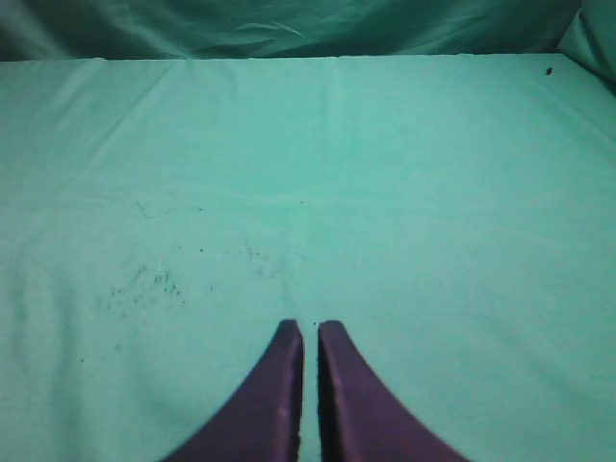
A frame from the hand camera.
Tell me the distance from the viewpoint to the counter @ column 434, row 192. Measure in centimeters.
39.7cm
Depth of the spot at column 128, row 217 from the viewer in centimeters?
39.3cm
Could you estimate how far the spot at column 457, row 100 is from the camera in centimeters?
53.1cm
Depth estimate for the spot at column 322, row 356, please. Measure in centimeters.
9.9cm
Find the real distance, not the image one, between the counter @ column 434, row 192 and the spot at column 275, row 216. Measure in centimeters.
13.5cm
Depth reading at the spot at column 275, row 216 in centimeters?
38.3cm
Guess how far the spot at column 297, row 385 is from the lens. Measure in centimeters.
8.9cm
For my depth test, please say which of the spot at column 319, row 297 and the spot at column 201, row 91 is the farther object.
The spot at column 201, row 91
